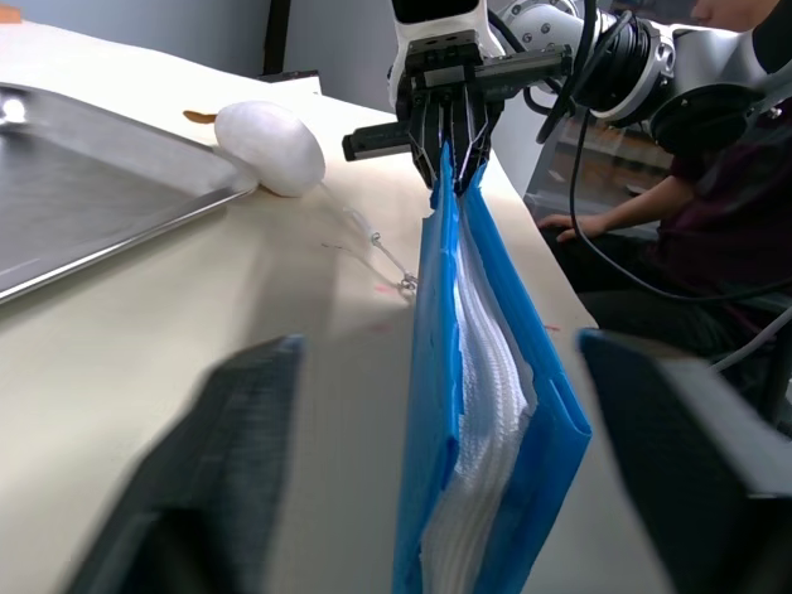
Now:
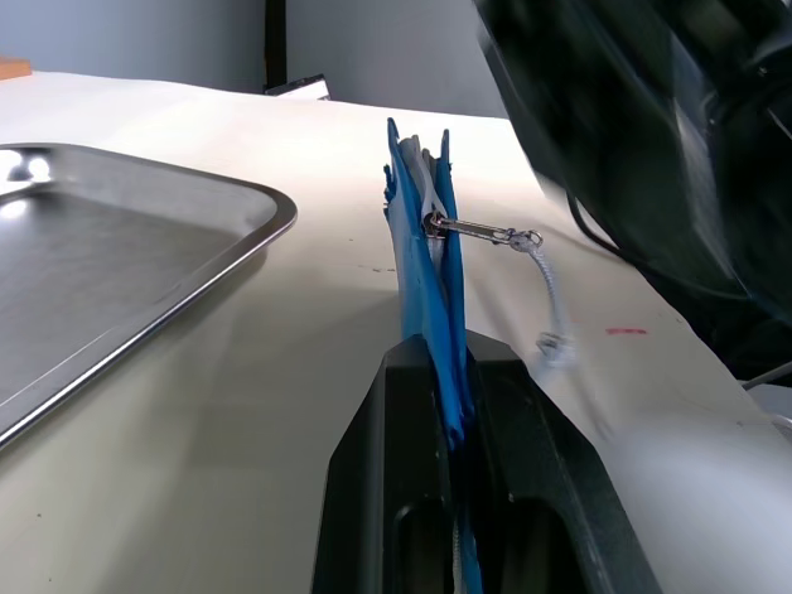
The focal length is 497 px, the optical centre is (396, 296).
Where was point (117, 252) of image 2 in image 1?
[81, 195]
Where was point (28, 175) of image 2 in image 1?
[2, 114]
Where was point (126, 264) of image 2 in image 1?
[87, 206]
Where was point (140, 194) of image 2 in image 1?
[112, 147]
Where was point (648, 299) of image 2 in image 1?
[571, 304]
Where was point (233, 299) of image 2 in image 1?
[184, 249]
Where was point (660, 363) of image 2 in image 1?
[565, 356]
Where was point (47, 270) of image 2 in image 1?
[8, 201]
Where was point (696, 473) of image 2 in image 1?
hidden
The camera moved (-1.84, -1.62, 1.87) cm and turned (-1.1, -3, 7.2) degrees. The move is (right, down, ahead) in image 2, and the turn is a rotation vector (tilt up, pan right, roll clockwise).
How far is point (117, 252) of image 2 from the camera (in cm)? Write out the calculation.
Same point in image 1: (81, 195)
Lens distortion: small
Corrected for the turn = (81, 195) rotated by (1.1, 3, -7.2) degrees = (105, 226)
Parallax in y = 226 - 252 = -26 px
Pixels from centre = 226 - 296 = -70 px
Depth = (focal length * move down - pixels from centre * move ahead) / parallax = (497 * (-1.62) - (-70) * 1.87) / (-26) = (-805.14 - (-130.9)) / (-26) = -674.24 / (-26) = 25.9 cm
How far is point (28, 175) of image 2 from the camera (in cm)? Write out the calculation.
Same point in image 1: (2, 114)
Lens distortion: too large to triangulate
Estimated depth: about 30.5 cm
